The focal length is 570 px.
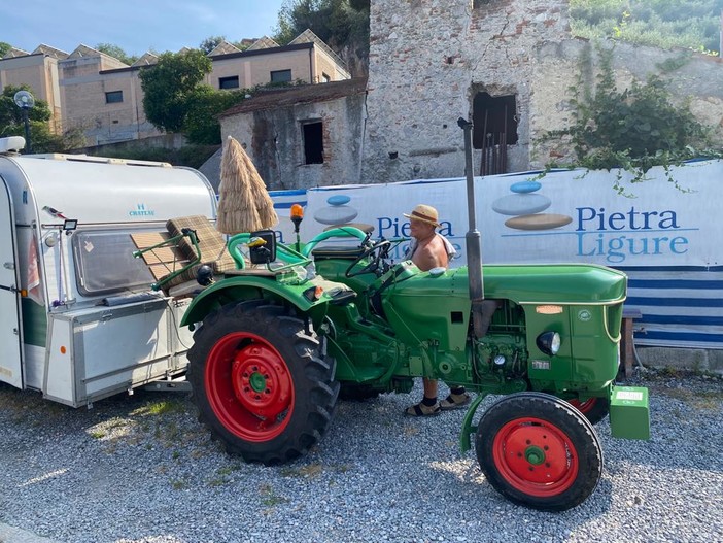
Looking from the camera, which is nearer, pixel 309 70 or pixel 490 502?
pixel 490 502

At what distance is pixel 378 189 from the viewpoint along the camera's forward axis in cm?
715

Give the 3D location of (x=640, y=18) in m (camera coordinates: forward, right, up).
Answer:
(32.12, 15.73, 14.31)

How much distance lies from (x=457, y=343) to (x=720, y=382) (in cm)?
325

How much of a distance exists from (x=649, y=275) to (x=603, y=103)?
10.5 ft

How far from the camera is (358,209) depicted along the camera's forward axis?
7.29 metres

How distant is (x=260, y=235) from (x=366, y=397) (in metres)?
1.80

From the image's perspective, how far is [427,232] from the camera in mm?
4645

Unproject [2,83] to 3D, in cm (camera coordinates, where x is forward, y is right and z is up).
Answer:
(3538, -2232, 1166)

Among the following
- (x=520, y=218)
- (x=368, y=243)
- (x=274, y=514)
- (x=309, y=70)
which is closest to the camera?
(x=274, y=514)

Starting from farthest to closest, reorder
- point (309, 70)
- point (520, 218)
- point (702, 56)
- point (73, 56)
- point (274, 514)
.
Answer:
point (73, 56)
point (309, 70)
point (702, 56)
point (520, 218)
point (274, 514)

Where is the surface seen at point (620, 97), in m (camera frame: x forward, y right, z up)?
(7.73, 3.52, 2.37)

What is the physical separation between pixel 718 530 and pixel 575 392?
3.25 ft

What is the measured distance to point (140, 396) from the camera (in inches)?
208

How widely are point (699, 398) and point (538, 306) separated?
2.60 meters

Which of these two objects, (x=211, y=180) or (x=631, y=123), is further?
(x=211, y=180)

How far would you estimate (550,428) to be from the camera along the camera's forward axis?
3127mm

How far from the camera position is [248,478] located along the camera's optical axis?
12.1 ft

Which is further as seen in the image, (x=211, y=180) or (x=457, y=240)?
(x=211, y=180)

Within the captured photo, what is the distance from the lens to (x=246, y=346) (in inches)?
160

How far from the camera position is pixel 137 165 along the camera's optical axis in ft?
18.0

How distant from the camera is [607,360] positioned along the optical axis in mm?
3320

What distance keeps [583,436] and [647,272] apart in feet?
11.2
